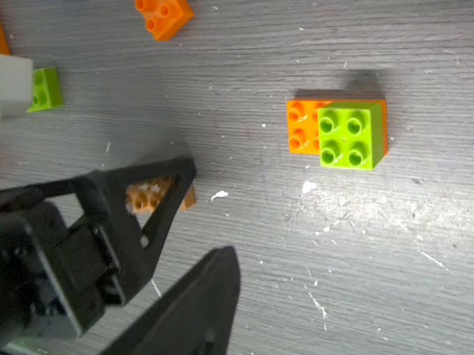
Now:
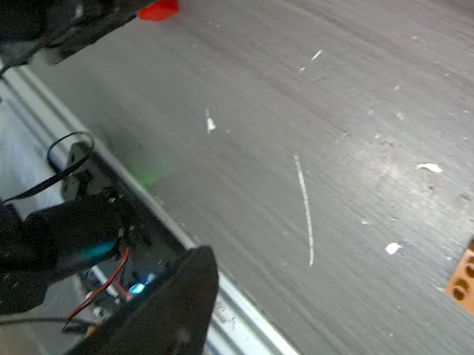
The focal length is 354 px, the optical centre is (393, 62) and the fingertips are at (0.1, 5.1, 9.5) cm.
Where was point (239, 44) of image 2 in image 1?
[50, 170]
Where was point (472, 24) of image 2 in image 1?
[198, 65]
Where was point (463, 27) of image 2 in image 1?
[193, 70]
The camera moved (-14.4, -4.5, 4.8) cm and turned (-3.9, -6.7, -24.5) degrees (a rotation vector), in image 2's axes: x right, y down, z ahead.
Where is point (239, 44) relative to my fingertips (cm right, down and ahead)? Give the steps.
In image 1: (50, 170)
Lens distortion: small
Corrected for the turn = (50, 170) rotated by (3.9, 6.7, 24.5) degrees = (116, 8)
Disparity in x = 116 − 239 = -123 px
Pixels from centre = 116 − 393 = -277 px
Depth = (focal length × move right − pixels from centre × move ahead) / disparity = (354 × (-14.4) − (-277) × 4.8) / (-123) = (-5097.6 − (-1329.6)) / (-123) = -3768 / (-123) = 30.6 cm
Right of the camera = (x − centre x) × depth / focal length = (239 − 393) × 30.6 / 354 = -13.3 cm
Down from the camera = (y − centre y) × depth / focal length = (44 − 62) × 30.6 / 354 = -1.6 cm
Offset = (right, down, depth) − fingertips = (-13.3, -1.6, 30.6) − (0.1, 5.1, 9.5) = (-13.4, -6.7, 21.1) cm
Would the fingertips close on that exact spot? no
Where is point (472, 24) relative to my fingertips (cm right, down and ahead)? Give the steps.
In image 1: (198, 65)
Lens distortion: small
Corrected for the turn = (198, 65) rotated by (3.9, 6.7, 24.5) degrees = (267, -27)
Disparity in x = 267 − 472 = -205 px
Pixels from centre = 267 − 393 = -126 px
Depth = (focal length × move right − pixels from centre × move ahead) / disparity = (354 × (-14.4) − (-126) × 4.8) / (-205) = (-5097.6 − (-604.8)) / (-205) = -4492.8 / (-205) = 21.9 cm
Right of the camera ≈ 4.9 cm
Down from the camera ≈ -2.2 cm
Offset = (right, down, depth) − fingertips = (4.9, -2.2, 21.9) − (0.1, 5.1, 9.5) = (4.8, -7.3, 12.4) cm
Would the fingertips close on that exact spot? no
